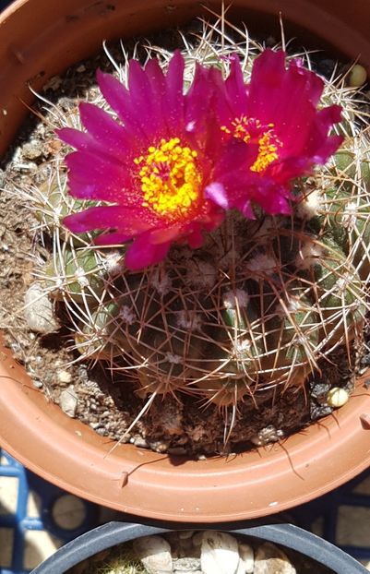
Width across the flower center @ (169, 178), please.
0.7 inches or so.
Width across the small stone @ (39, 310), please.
0.4 inches or so.
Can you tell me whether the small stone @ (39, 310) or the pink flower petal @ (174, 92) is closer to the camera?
The pink flower petal is nearer the lens.
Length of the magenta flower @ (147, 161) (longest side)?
I'd put the magenta flower @ (147, 161) at 2.1 inches.
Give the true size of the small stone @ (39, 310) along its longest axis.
About 0.6 inches, I think.
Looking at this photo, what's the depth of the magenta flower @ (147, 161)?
Approximately 10.2 inches.
